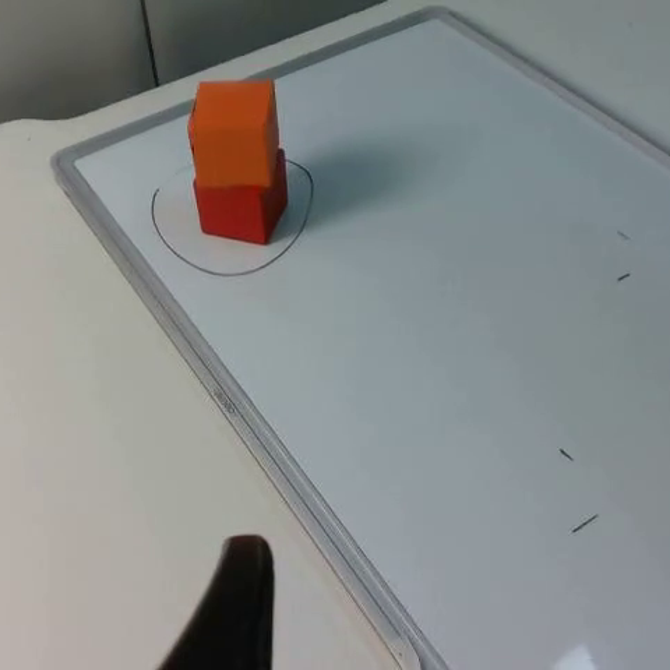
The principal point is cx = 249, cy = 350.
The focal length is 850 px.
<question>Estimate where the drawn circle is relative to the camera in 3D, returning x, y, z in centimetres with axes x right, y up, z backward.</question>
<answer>(-1.9, 6.6, -60.3)</answer>
